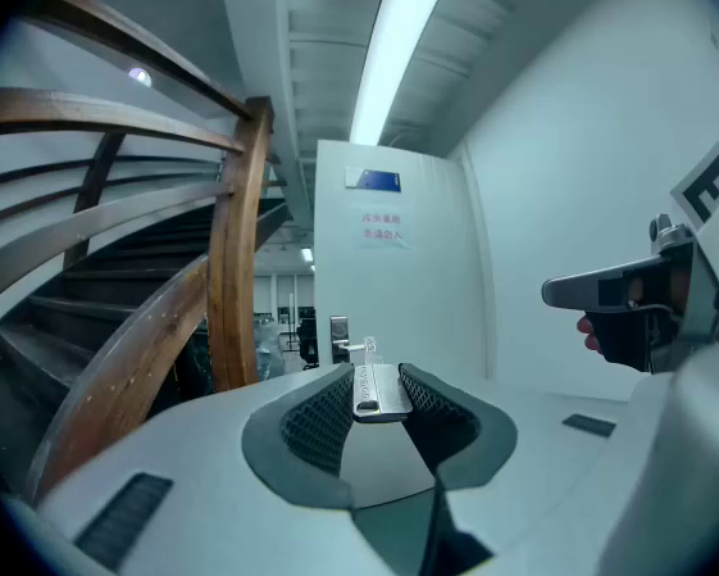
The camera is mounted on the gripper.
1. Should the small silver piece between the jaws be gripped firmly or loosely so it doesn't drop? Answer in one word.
Firmly
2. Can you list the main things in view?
A wooden staircase, a door with a sign and handle, a ceiling light, and a gripper holding a silver metal piece.
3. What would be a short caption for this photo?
Gripper approaching a white door
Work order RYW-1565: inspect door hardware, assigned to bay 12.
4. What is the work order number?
RYW-1565
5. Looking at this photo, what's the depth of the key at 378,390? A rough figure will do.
about 10cm
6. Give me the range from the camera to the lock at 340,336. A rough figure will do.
about 77cm
